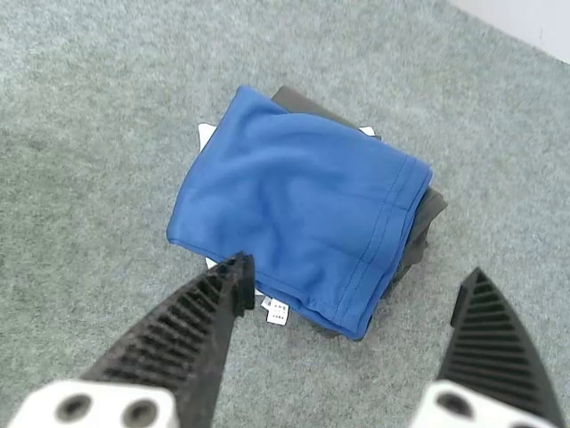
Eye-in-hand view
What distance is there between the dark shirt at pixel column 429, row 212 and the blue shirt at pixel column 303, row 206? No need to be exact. Roughly 4 inches
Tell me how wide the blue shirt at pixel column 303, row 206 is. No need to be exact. Roughly 6 inches
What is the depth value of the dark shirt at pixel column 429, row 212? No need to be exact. Roughly 12 inches
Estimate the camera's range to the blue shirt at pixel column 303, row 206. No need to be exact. Roughly 11 inches
